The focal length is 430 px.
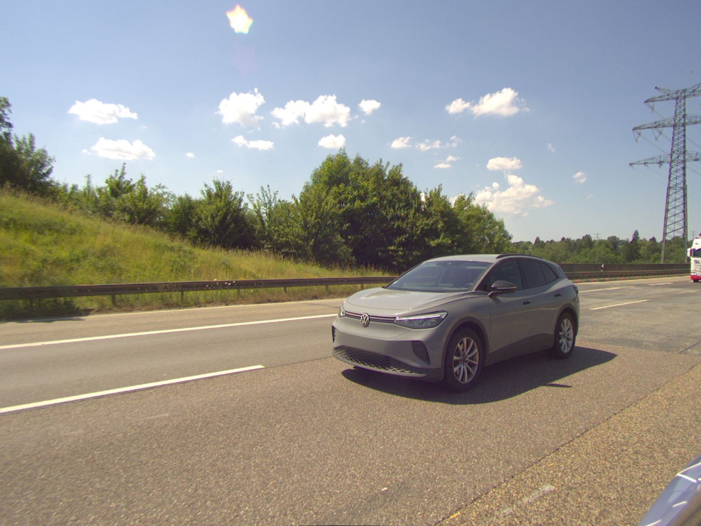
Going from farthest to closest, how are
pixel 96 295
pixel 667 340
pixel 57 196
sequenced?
pixel 57 196
pixel 96 295
pixel 667 340

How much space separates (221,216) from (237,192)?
279 centimetres

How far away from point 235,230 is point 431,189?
14.7 meters

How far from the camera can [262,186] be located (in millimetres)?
29016

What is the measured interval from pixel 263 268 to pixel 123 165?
550 inches

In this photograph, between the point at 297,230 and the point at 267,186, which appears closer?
the point at 297,230

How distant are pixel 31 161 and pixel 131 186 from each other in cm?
489

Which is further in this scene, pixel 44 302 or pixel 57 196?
pixel 57 196

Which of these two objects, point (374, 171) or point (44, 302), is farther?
point (374, 171)

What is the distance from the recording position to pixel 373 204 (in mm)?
31247

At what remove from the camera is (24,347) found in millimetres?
7179

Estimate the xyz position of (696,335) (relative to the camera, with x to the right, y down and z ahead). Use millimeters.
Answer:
(6982, 1407, 8946)

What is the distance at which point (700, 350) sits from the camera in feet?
24.5

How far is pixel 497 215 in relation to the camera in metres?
35.3

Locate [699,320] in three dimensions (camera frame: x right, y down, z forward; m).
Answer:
(8.86, 1.40, 11.26)

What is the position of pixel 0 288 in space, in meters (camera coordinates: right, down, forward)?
(-8.94, 0.62, 10.91)

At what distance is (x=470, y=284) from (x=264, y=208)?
24.9 meters

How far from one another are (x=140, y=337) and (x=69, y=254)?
9.75m

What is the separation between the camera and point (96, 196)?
83.4ft

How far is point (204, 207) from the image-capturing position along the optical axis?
27.3 meters

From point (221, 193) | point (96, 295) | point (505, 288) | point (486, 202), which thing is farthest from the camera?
point (486, 202)

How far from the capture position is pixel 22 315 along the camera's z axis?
10961 millimetres

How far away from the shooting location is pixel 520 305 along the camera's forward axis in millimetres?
5917
